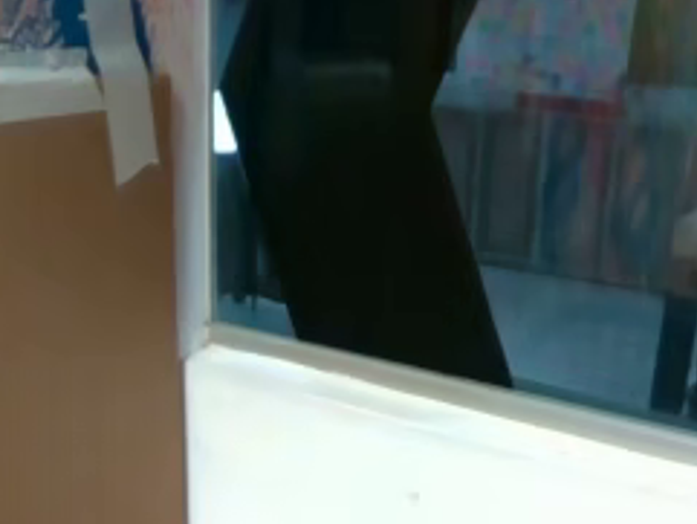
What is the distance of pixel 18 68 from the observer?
66.1 centimetres

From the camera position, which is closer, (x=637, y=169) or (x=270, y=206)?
(x=637, y=169)

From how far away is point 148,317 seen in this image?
2.628ft

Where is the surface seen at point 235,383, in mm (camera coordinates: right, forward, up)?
(-100, 837, -109)

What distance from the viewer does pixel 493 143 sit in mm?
712

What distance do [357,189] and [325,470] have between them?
24.1cm

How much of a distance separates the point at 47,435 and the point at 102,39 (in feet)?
1.00

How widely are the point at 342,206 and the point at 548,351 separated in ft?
0.68

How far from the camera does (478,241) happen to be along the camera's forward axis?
73.1cm

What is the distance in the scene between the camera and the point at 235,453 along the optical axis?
85.2 centimetres

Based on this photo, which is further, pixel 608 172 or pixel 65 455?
pixel 65 455

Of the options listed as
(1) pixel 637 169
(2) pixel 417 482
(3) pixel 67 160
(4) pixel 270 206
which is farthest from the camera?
(4) pixel 270 206

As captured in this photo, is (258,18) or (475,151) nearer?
(475,151)

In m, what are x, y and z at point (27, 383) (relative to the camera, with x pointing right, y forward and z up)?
(-0.239, 0.698, -0.091)

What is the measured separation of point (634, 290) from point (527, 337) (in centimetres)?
9.1

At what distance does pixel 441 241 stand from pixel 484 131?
9.3 cm

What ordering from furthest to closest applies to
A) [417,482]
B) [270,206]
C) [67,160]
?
[270,206] > [417,482] > [67,160]

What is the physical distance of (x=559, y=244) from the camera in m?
0.70

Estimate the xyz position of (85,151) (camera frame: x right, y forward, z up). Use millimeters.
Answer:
(-198, 717, 81)

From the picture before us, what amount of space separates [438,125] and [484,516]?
1.006 ft

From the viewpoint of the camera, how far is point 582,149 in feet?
2.22

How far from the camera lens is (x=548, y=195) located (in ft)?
2.29

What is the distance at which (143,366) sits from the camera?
0.81 meters
